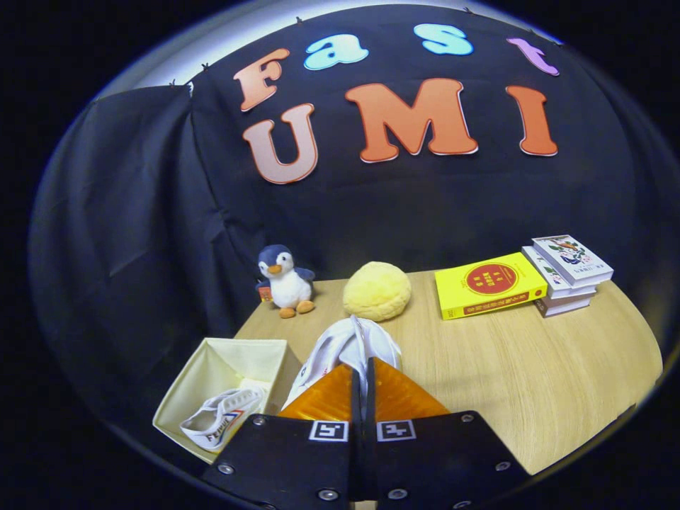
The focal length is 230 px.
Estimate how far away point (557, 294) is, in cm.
38.0
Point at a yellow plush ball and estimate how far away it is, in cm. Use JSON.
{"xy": [377, 290], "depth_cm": 49.3}
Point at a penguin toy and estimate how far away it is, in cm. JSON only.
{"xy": [285, 280], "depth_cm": 59.5}
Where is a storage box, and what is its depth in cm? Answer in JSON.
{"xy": [214, 369], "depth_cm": 32.3}
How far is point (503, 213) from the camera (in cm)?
61.1
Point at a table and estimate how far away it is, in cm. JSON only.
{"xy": [539, 369], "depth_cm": 28.6}
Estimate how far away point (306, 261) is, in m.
0.894
